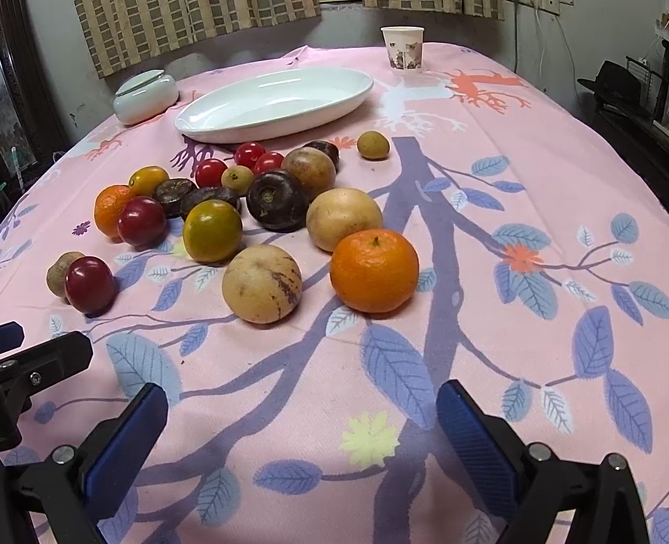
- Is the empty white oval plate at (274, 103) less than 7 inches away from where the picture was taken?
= No
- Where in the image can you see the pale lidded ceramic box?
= (145, 93)
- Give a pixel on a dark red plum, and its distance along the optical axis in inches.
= (90, 285), 6.6 inches
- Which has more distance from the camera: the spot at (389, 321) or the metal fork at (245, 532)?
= No metal fork in view
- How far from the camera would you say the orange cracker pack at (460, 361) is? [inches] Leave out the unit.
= No orange cracker pack visible
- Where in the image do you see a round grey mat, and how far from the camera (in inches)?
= Round grey mat not found
